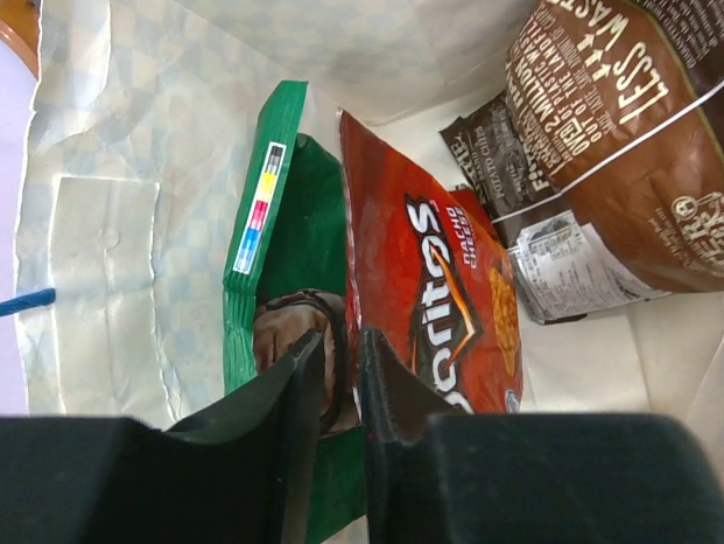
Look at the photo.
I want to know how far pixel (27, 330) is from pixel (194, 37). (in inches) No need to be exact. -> Approx. 5 inches
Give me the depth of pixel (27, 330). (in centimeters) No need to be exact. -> Approx. 14 centimeters
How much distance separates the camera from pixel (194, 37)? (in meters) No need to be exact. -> Approx. 0.18 meters
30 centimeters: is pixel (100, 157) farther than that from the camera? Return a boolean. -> False
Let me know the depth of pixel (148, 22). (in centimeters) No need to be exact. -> Approx. 16 centimeters
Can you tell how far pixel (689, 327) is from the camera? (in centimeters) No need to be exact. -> Approx. 30 centimeters
